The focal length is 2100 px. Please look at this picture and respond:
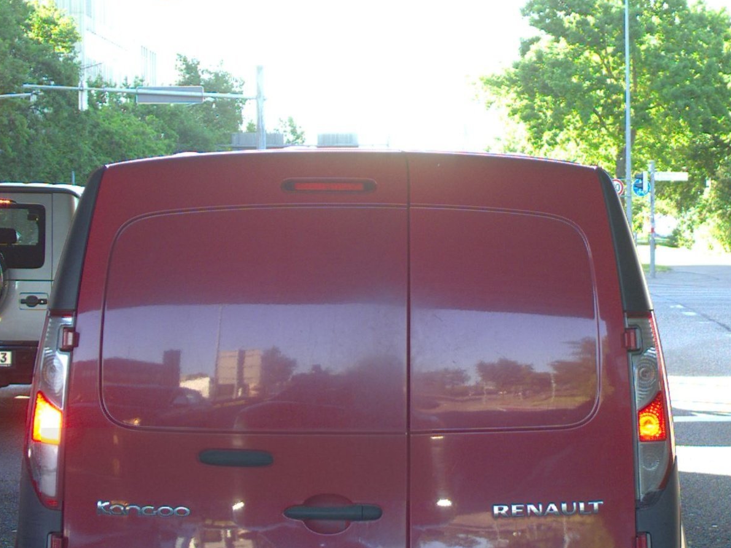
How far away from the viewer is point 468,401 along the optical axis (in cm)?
506

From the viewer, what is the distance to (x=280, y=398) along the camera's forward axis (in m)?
5.08

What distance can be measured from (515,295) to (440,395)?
0.31m

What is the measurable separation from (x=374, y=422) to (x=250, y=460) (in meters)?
0.32

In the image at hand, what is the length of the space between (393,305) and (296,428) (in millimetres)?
380

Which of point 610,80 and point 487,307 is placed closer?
point 487,307

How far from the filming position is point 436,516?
5051mm

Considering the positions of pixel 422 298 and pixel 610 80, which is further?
pixel 610 80

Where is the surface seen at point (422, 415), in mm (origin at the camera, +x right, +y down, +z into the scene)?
(137, 336, 5031)

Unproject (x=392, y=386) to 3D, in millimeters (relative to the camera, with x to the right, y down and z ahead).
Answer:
(65, 270, 5082)

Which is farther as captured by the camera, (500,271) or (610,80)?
(610,80)

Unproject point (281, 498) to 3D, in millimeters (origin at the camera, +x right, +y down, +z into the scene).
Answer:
(-203, 536, 5058)

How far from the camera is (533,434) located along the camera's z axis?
5094 millimetres

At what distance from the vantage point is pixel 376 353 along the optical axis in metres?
5.05

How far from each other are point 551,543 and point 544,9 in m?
71.9

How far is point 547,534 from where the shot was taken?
16.7 ft

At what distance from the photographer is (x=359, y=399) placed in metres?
5.07

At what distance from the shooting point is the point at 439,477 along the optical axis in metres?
5.04

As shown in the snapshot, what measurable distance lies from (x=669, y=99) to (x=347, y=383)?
68446 millimetres

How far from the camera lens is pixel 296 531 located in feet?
16.6

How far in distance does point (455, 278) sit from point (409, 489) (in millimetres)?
518
